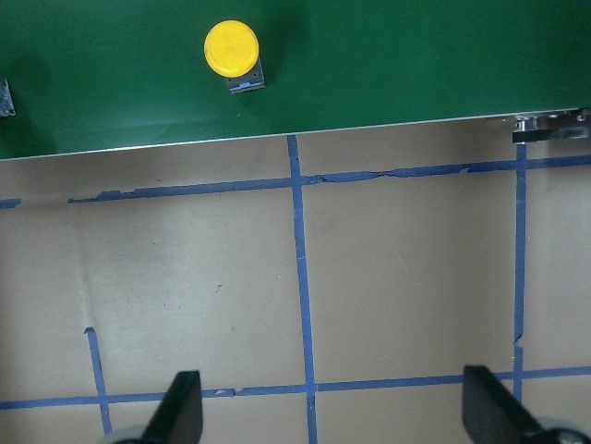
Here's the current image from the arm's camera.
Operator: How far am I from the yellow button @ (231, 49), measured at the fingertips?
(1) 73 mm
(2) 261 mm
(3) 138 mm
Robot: (2) 261 mm
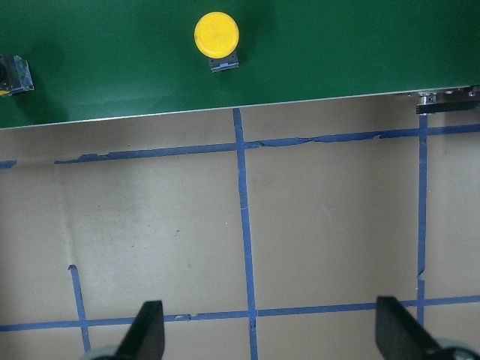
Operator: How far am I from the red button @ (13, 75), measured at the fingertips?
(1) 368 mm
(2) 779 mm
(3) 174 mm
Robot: (1) 368 mm
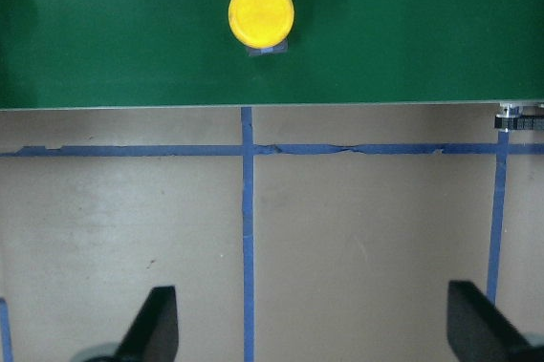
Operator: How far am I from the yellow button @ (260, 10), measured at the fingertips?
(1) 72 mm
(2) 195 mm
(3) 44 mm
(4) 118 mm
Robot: (2) 195 mm
